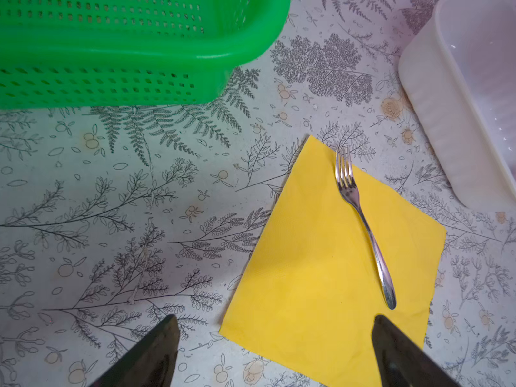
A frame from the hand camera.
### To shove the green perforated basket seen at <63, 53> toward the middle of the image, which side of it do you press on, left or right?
left

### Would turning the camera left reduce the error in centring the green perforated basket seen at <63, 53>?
yes

